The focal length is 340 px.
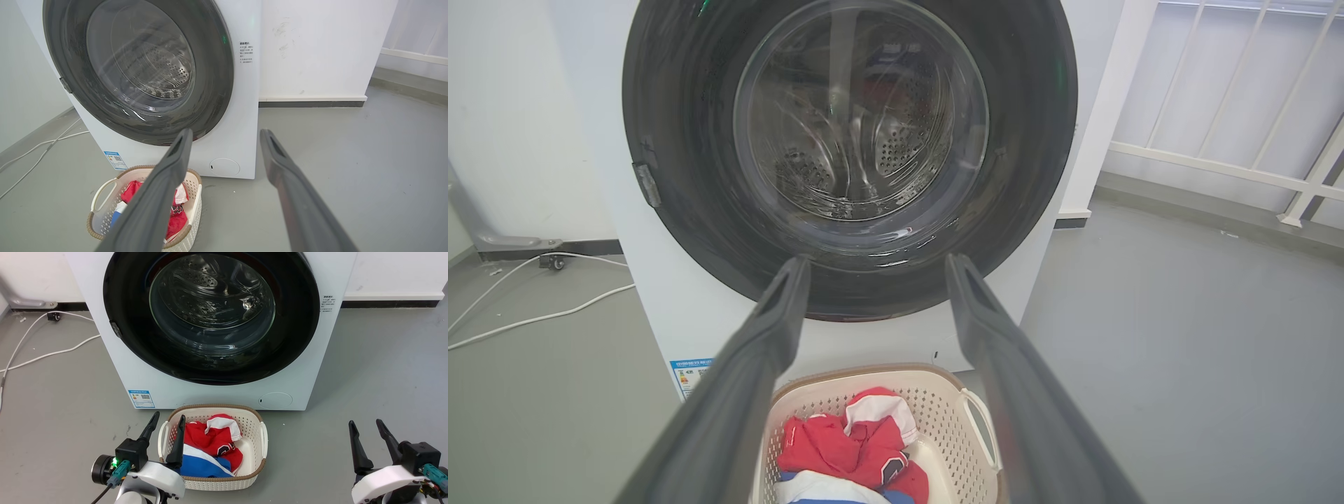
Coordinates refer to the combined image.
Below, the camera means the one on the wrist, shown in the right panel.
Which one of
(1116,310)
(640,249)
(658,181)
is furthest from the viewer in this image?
(1116,310)

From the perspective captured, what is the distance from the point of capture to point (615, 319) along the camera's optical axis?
31.32 inches

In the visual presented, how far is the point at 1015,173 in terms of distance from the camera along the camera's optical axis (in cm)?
43.2

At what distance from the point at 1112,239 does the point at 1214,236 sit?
468mm

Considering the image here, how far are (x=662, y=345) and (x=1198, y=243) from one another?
168.3 cm

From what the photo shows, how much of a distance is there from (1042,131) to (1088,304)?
2.333 feet

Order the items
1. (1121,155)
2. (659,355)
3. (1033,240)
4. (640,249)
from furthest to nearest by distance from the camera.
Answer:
1. (1121,155)
2. (659,355)
3. (1033,240)
4. (640,249)

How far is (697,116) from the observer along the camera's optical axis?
1.165 ft

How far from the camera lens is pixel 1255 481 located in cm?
53.5

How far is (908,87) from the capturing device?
0.423 meters

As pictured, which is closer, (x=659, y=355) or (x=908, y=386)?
(x=908, y=386)

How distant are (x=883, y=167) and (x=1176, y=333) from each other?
0.888 metres

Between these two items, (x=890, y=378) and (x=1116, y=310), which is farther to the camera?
(x=1116, y=310)

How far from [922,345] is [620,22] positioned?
58.4 centimetres

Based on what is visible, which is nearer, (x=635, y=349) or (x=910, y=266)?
(x=910, y=266)

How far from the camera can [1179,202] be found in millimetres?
1517

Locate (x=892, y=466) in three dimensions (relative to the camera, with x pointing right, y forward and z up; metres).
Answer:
(0.000, 0.472, -0.314)

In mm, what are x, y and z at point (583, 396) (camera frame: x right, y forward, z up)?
(-579, 616, -290)

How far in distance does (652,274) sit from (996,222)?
1.511 ft

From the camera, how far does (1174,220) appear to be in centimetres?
142.6

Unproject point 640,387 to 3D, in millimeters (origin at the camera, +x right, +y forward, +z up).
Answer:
(-484, 640, -278)

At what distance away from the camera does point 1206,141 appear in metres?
1.473

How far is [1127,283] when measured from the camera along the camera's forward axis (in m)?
1.022
